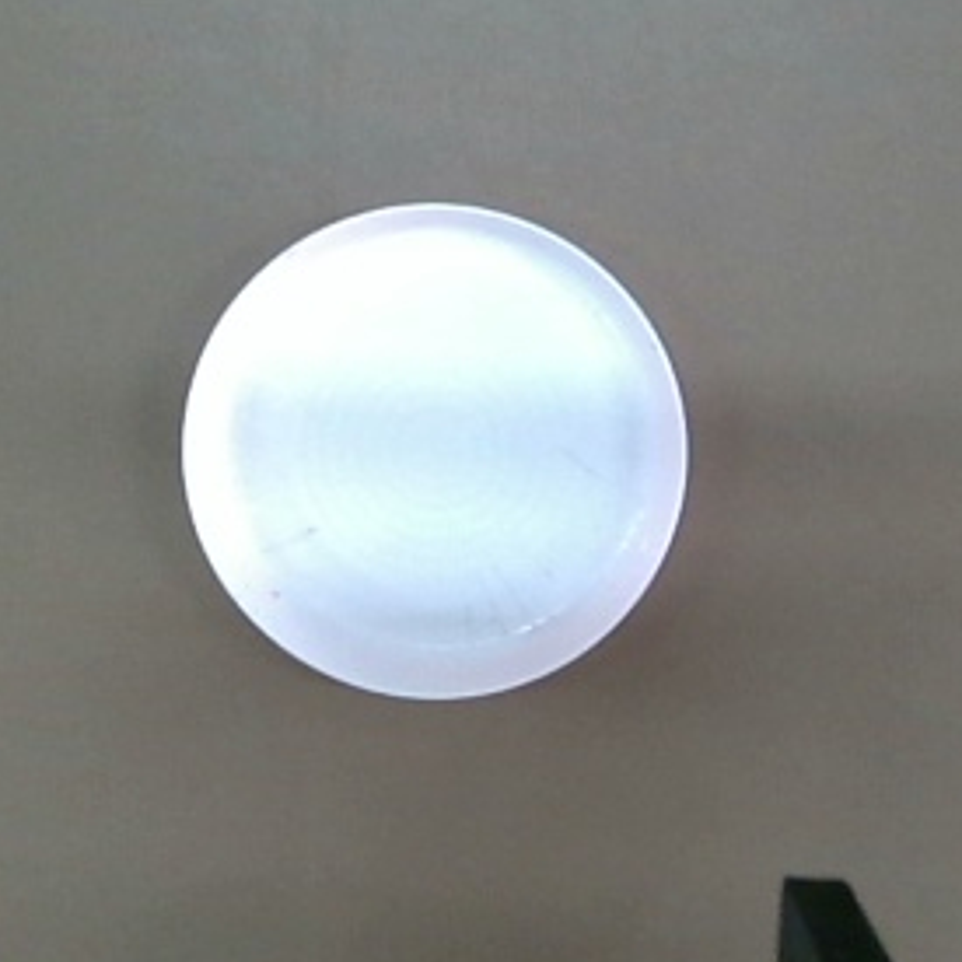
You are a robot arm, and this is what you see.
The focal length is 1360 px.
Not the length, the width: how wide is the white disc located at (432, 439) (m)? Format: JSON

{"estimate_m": 0.185}

